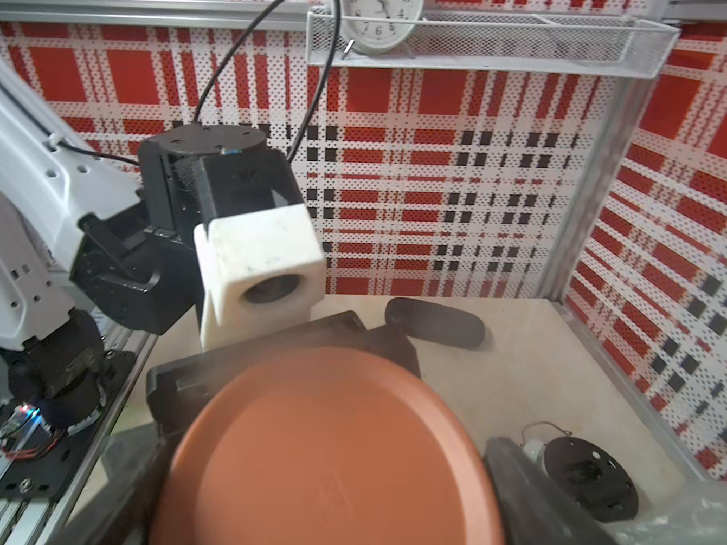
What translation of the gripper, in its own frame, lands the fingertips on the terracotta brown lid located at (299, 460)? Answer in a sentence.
Along the gripper's own axes, the terracotta brown lid located at (299, 460) is offset from the fingertips by 0.6 cm to the left, 1.6 cm up and 0.8 cm back.
